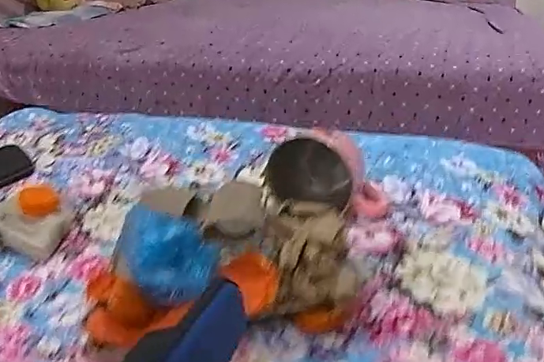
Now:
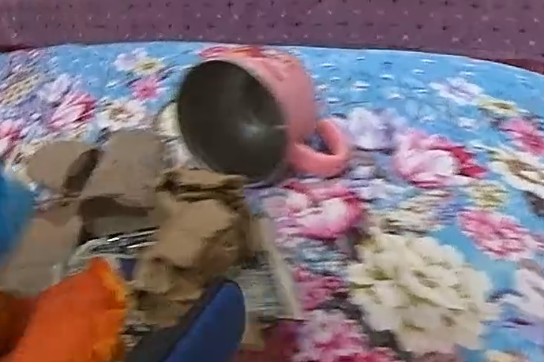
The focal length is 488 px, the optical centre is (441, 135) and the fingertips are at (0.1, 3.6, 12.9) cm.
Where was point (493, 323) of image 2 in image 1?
[488, 297]
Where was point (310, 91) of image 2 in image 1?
[361, 160]
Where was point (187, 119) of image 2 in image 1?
[273, 177]
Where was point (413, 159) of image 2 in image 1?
[431, 208]
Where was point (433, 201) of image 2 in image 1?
[447, 233]
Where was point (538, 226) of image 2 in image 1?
[516, 248]
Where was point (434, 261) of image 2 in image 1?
[451, 264]
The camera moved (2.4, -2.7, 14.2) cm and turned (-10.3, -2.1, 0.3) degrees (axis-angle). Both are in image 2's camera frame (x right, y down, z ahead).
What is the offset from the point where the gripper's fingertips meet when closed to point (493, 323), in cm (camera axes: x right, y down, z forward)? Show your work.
Match in image 1: (488, 297)
Lens distortion: large, but it mostly cancels out here
Corrected for the turn = (488, 297) rotated by (10.3, 2.1, -0.3) degrees = (504, 204)
Disparity in y = 204 - 323 = -119 px
Pixels from centre = 204 - 135 = 69 px
Depth = (focal length * move down - pixels from centre * move ahead) / disparity = (488 * (-2.7) - 69 * 14.2) / (-119) = (-1317.6 - 979.8) / (-119) = -2297.4 / (-119) = 19.3 cm
Right of the camera ≈ 2.2 cm
Down from the camera ≈ 7.9 cm
From the fingertips = (right, down, depth) - fingertips = (2.2, 7.9, 19.3) - (0.1, 3.6, 12.9) = (2.1, 4.3, 6.4) cm
Would the fingertips close on that exact spot? no
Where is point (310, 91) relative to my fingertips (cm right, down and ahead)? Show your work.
Match in image 1: (361, 160)
Lens distortion: small
Corrected for the turn = (361, 160) rotated by (10.3, 2.1, -0.3) degrees = (379, 72)
Disparity in x = 379 - 310 = 69 px
Pixels from centre = 379 - 441 = -62 px
Depth = (focal length * move right - pixels from centre * move ahead) / disparity = (488 * 2.4 - (-62) * 14.2) / 69 = (1171.2 - (-880.4)) / 69 = 2051.6 / 69 = 29.7 cm
Right of the camera ≈ -8.2 cm
Down from the camera ≈ -2.8 cm
From the fingertips = (right, down, depth) - fingertips = (-8.2, -2.8, 29.7) - (0.1, 3.6, 12.9) = (-8.3, -6.4, 16.8) cm
Would the fingertips close on that exact spot? no
